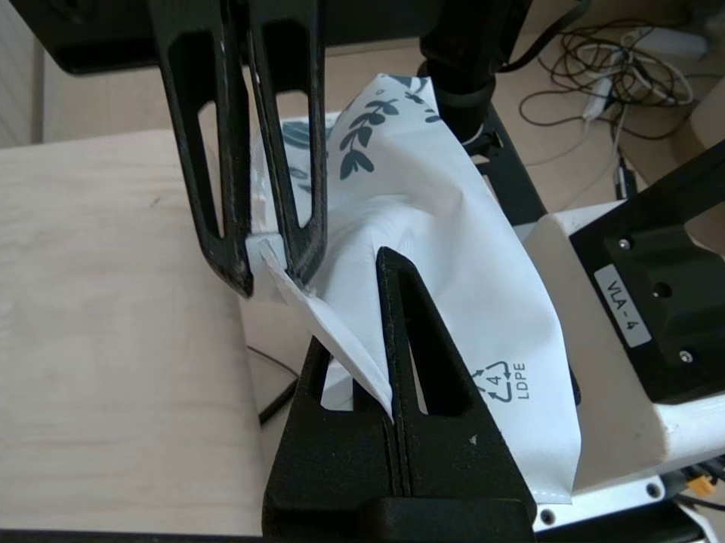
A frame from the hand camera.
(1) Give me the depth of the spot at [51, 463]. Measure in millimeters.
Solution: Maybe 250 millimeters.
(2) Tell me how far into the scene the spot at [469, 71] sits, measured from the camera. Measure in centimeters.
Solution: It's roughly 50.6 centimeters from the lens.
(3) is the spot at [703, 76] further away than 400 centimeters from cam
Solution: Nope.
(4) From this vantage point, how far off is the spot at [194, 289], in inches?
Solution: 12.3 inches, roughly.
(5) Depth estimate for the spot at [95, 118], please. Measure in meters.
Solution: Somewhere near 1.360 meters.
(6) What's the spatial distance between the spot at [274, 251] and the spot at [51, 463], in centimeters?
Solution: Estimated: 22.9 centimeters.
